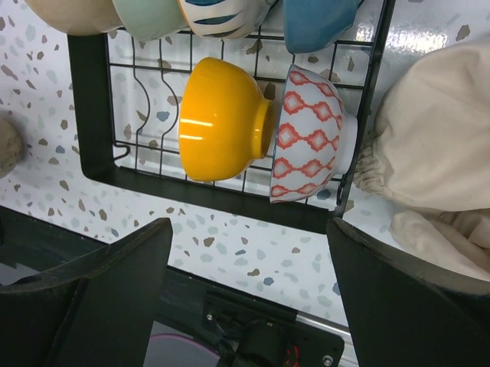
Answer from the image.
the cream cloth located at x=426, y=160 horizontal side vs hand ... Right.
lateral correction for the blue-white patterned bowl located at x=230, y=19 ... Left.
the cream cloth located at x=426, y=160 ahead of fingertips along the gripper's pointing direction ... 84 millimetres.
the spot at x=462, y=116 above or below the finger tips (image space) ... Above.
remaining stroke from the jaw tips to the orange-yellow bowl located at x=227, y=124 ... 102 millimetres.
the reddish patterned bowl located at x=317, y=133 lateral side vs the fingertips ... Right.
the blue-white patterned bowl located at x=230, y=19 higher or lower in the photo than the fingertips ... Higher.
